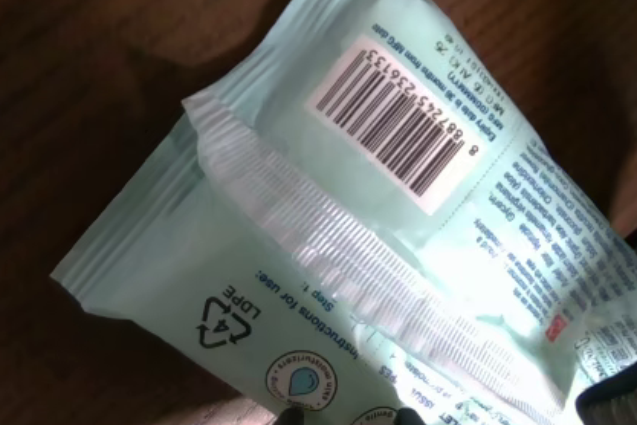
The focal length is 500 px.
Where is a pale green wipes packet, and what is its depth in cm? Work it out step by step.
Location: (352, 240)
Endpoints: (306, 410), (502, 91)
Span in pixels = √((502 - 306)² + (410 - 91)²) = 374 px
Real span ≈ 6.7 cm
Distance from the camera = focal length × real span / span in pixels = 500 × 6.7 / 374 = 9.0 cm
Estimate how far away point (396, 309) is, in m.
0.088
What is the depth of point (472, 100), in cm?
8.5
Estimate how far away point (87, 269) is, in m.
0.089
